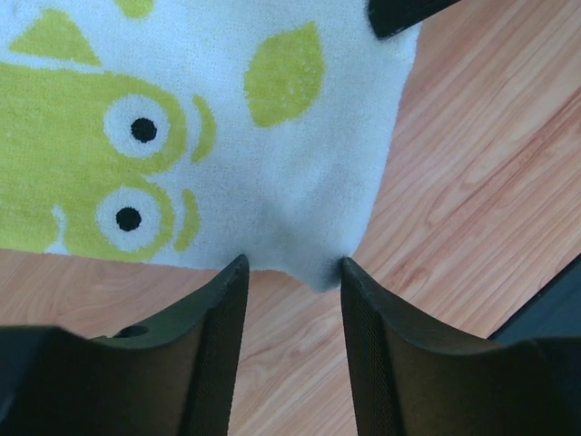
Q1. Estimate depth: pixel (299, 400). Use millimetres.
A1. ~187 mm

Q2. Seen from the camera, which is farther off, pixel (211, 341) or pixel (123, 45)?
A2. pixel (123, 45)

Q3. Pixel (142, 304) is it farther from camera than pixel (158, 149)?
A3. yes

